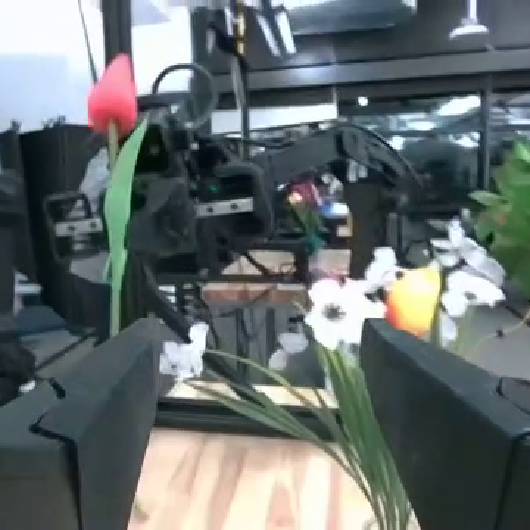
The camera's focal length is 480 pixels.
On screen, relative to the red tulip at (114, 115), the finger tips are lower.
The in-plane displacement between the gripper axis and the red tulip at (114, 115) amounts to 10 centimeters to the left and 3 centimeters up.
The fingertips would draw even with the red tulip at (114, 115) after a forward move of 27 centimeters.
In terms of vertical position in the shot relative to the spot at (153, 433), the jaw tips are further up.
